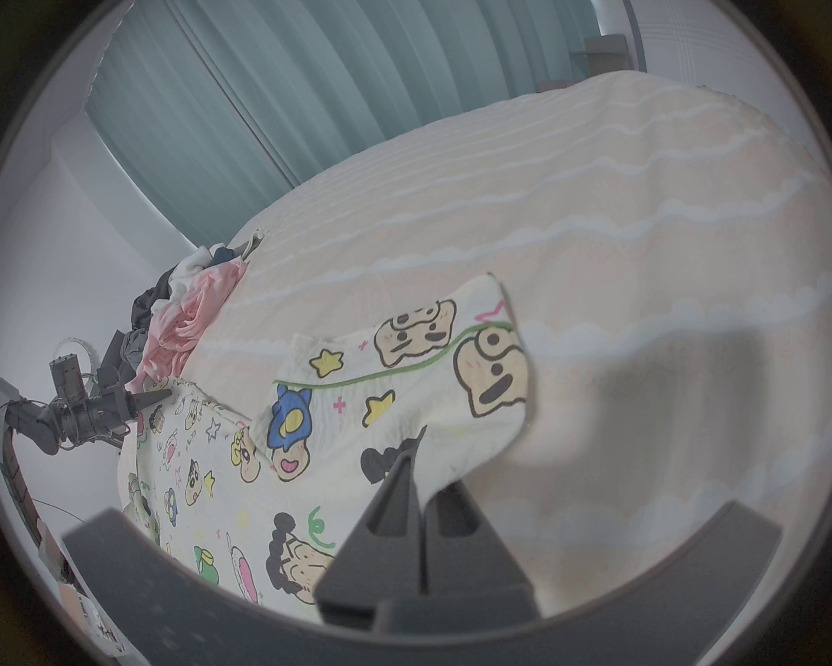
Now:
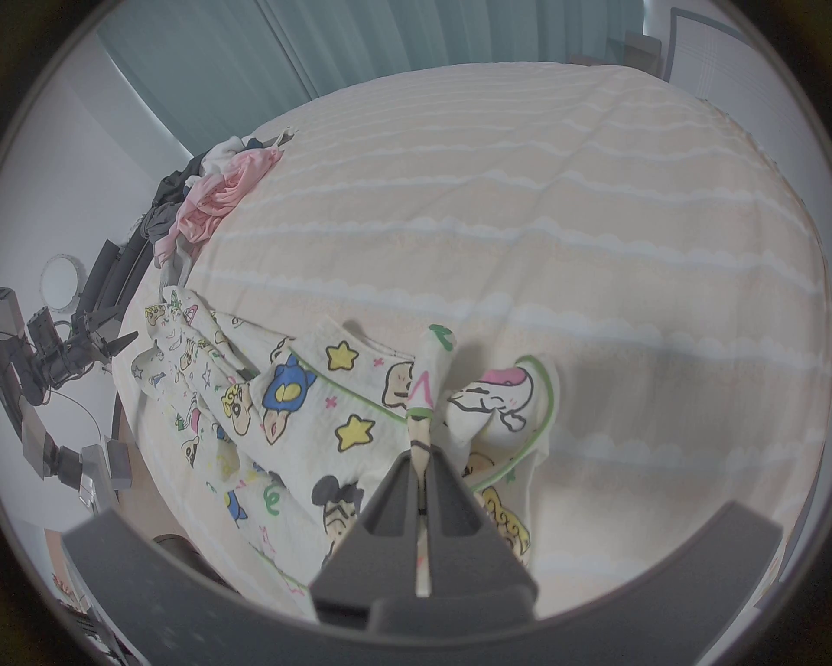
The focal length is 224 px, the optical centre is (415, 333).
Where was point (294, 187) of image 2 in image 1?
[239, 333]
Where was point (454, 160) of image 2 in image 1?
[440, 292]
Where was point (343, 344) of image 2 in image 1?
moved
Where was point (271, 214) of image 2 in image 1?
[216, 377]
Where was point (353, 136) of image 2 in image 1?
[309, 243]
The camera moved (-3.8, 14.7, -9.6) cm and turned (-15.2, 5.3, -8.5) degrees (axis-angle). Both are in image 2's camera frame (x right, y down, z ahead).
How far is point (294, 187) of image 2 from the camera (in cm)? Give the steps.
In image 1: (239, 333)
Lens distortion: too large to triangulate
Depth by eye ≈ 30.5 cm
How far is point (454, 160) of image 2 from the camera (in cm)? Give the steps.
In image 1: (440, 292)
Lens distortion: too large to triangulate
Depth by eye ≈ 22.6 cm
